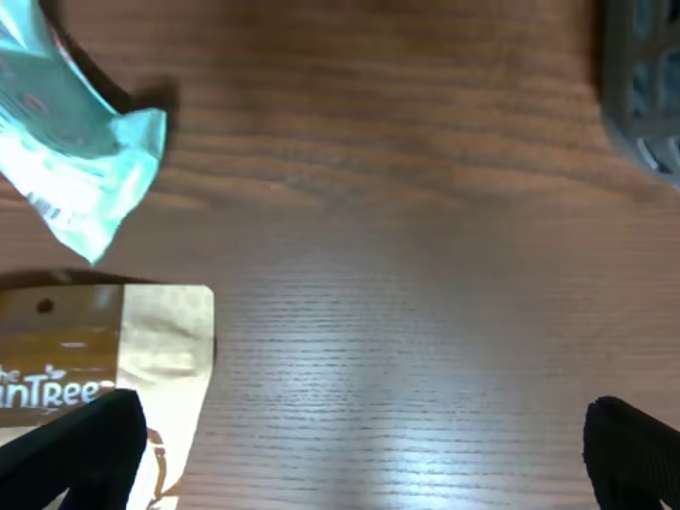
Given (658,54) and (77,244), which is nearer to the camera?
(658,54)

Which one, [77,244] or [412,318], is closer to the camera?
[77,244]

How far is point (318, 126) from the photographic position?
23.4 centimetres

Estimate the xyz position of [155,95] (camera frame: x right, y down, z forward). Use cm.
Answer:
(-9.1, -7.9, 23.2)

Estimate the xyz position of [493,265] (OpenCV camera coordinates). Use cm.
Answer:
(8.4, 0.6, 24.6)

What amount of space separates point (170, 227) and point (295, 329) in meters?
0.085

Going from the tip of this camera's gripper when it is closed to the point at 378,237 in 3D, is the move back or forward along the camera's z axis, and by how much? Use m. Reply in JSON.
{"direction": "forward", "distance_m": 0.149}

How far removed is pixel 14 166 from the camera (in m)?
0.190

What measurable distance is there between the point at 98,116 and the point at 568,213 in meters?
0.238

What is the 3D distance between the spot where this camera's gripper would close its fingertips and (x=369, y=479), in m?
0.202

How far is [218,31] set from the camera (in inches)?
8.91

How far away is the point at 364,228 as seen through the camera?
9.58 inches

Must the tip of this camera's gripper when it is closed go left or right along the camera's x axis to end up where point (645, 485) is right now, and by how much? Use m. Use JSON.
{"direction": "right", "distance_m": 0.046}

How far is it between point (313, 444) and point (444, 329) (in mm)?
101

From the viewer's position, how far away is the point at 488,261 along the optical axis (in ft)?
0.807

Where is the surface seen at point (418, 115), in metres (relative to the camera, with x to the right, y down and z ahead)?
(0.040, -0.071, 0.232)

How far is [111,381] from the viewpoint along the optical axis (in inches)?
8.97

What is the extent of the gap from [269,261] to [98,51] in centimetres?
13.1

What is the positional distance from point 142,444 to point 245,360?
0.159 m

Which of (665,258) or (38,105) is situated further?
(665,258)

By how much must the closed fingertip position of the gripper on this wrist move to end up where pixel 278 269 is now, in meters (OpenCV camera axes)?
(-0.036, -0.026, 0.152)

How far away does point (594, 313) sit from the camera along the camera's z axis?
25.1 cm

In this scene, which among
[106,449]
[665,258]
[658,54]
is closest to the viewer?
[106,449]

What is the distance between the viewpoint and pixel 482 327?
0.253m

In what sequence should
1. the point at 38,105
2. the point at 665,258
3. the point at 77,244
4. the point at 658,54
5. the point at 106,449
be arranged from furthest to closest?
the point at 665,258 > the point at 77,244 > the point at 38,105 > the point at 658,54 > the point at 106,449

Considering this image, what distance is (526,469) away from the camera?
0.269 meters

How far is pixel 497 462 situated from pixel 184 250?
0.713ft
